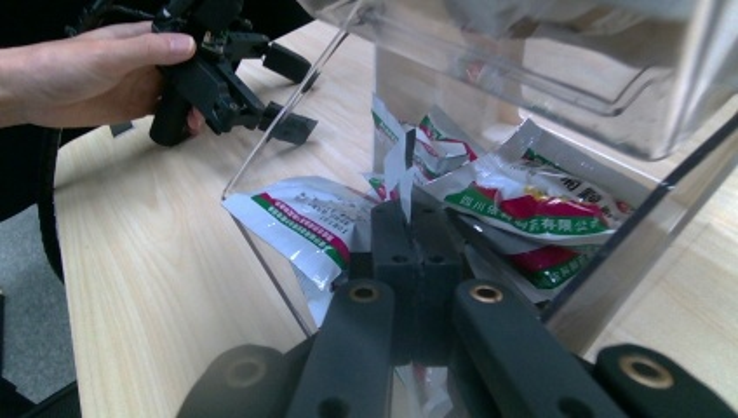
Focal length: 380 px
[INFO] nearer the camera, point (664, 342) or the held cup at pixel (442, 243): No held cup visible
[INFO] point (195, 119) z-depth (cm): 31
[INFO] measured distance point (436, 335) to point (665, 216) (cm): 6
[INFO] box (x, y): (610, 253)
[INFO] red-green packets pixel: (531, 209)
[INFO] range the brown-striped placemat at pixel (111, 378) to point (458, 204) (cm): Not in the image
